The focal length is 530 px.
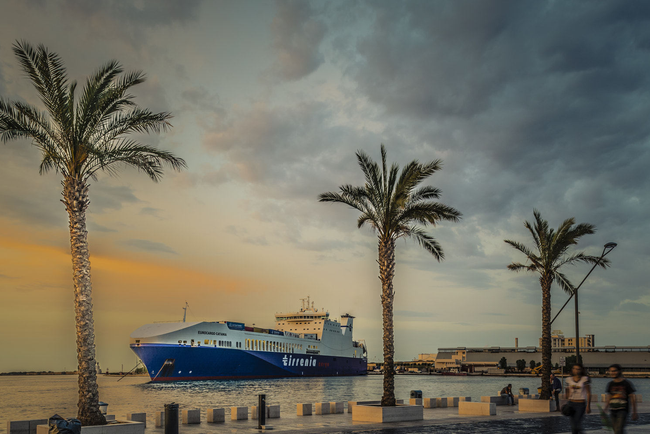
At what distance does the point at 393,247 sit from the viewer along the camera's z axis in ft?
70.3

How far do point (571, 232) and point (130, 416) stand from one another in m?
21.8

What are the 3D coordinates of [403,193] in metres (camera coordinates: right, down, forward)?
(3.10, -0.89, 20.93)

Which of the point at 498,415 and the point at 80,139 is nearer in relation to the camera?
the point at 80,139

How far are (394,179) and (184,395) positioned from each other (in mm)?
52462

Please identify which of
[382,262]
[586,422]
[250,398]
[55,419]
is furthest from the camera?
[250,398]

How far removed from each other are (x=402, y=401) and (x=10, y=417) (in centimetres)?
3319

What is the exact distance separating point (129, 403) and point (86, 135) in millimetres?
46604

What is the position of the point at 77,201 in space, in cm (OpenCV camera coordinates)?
(-675, -41, 1451)

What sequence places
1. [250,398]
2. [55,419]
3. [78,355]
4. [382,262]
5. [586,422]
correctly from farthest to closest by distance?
[250,398] → [382,262] → [586,422] → [78,355] → [55,419]

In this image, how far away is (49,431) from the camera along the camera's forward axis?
11.6 meters

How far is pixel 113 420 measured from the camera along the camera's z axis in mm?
14427

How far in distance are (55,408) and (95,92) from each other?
4717 centimetres

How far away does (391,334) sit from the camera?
20.4 meters

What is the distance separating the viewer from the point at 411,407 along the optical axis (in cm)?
1860

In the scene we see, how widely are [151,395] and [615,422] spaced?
68636mm

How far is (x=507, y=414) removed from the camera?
70.5 ft

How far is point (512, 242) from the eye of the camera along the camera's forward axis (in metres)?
28.2

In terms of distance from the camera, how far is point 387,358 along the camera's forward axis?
20343 mm

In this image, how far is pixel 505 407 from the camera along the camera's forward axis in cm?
2609

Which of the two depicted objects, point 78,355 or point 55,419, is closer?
point 55,419

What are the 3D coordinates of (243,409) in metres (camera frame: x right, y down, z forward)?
(-3.05, 7.19, 19.49)

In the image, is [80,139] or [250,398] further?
[250,398]
